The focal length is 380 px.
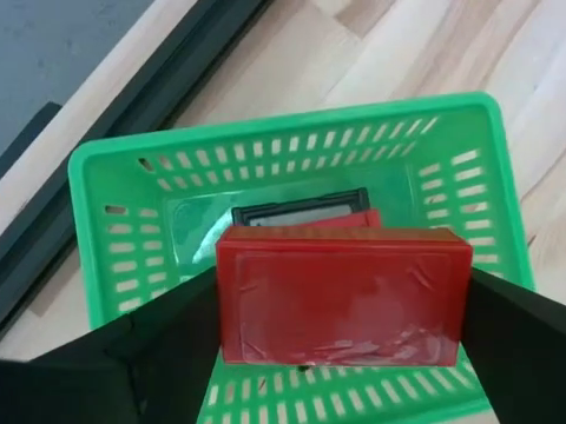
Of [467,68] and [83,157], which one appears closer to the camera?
[83,157]

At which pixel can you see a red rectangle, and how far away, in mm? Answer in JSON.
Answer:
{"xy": [340, 293], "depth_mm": 91}

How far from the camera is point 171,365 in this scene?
73 mm

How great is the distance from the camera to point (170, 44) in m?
0.175

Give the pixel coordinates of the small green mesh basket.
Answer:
(281, 153)

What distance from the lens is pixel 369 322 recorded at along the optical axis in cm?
9.3

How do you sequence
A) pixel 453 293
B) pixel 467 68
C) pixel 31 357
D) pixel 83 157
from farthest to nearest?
pixel 467 68, pixel 31 357, pixel 83 157, pixel 453 293

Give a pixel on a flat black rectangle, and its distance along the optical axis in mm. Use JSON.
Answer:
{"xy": [300, 214], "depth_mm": 173}

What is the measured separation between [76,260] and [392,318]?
0.149 meters

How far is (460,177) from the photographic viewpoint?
0.505 feet

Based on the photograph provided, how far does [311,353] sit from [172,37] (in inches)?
5.97

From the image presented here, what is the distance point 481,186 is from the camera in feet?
0.473

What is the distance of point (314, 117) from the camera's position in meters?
0.131

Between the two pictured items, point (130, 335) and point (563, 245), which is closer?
point (130, 335)

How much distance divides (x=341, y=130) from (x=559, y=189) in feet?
0.465

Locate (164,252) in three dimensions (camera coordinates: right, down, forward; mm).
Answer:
(-53, 18, 176)

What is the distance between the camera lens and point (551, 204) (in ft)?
0.641

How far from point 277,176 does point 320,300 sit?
9.2cm

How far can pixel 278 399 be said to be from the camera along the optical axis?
0.492 ft

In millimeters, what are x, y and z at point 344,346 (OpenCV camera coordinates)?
(16, 34, 95)
